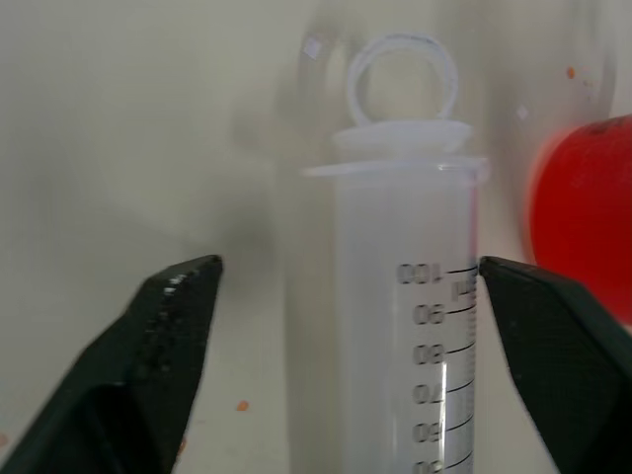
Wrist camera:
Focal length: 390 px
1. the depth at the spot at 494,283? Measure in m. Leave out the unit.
0.099
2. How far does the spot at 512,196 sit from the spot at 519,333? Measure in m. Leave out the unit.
0.087
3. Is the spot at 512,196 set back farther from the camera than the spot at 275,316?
yes
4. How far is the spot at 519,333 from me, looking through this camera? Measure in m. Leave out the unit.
0.084
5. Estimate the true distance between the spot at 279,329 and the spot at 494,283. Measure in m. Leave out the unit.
0.059
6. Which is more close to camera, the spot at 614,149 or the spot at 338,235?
spot at 338,235
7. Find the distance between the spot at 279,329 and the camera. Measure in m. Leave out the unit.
0.110
